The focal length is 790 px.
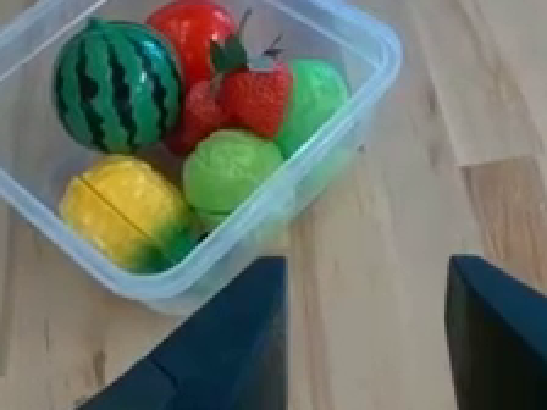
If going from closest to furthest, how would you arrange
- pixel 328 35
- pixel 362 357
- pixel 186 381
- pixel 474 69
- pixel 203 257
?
pixel 186 381 < pixel 203 257 < pixel 362 357 < pixel 328 35 < pixel 474 69

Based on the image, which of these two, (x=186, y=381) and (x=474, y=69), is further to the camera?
(x=474, y=69)

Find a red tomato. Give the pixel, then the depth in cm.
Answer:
(199, 35), 39.4 cm

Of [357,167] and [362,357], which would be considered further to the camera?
[357,167]

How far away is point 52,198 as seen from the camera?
0.414 m

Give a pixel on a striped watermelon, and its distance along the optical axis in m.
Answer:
[118, 86], 0.370 m

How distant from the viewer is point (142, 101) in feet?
1.223

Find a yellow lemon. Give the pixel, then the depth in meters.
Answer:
[125,211], 0.363 meters

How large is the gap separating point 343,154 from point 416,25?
121mm

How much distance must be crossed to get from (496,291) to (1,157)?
36.9cm

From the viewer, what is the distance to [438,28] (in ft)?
1.503

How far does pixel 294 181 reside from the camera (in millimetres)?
337

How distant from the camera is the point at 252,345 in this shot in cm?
8.1

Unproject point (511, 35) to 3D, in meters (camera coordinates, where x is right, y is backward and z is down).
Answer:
(0.136, -0.449, -0.097)

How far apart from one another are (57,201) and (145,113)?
0.074 m

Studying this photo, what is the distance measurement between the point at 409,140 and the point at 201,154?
0.116m

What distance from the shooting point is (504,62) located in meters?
0.438

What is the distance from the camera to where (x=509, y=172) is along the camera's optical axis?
1.302ft

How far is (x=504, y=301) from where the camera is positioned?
9.0cm

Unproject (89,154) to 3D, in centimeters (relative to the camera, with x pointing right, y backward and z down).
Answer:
(-9.5, -42.4, -2.7)
